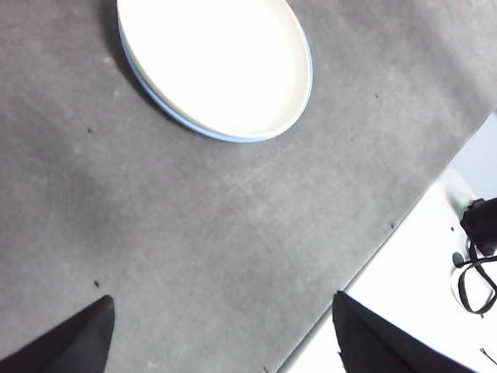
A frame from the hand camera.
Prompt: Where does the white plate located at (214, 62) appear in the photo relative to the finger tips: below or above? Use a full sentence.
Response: In the photo, the white plate located at (214, 62) is above the finger tips.

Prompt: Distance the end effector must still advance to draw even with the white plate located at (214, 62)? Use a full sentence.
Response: Along the gripper's pointing direction, the white plate located at (214, 62) lies ahead of the fingertips by 31.2 cm.

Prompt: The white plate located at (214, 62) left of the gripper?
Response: yes

